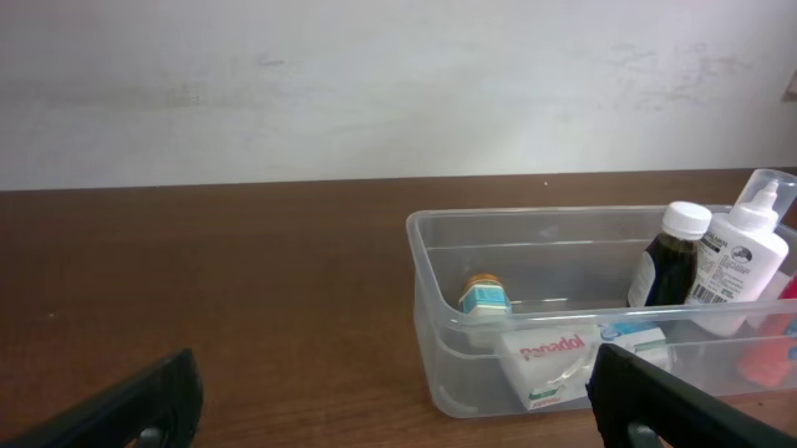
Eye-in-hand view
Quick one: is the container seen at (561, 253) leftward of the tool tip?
no

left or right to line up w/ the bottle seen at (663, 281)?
right

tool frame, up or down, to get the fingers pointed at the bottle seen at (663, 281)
down

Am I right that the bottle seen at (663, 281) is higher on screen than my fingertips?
yes

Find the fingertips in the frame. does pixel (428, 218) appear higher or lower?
higher

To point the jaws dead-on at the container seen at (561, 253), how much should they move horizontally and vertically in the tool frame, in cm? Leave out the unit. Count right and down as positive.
14.0, 10.5

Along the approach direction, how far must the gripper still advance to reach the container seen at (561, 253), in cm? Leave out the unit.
23.5

